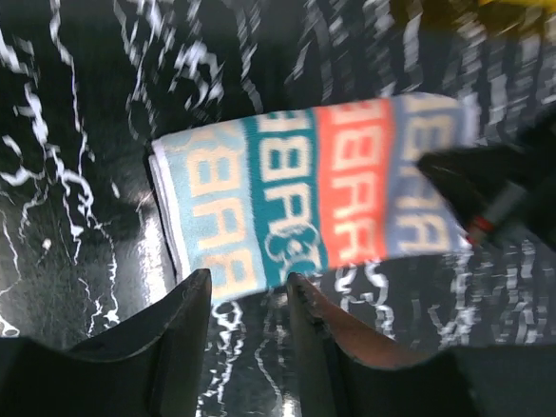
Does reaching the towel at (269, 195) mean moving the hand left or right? My answer: right.
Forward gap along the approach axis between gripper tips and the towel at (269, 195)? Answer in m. That'd be 0.136 meters.
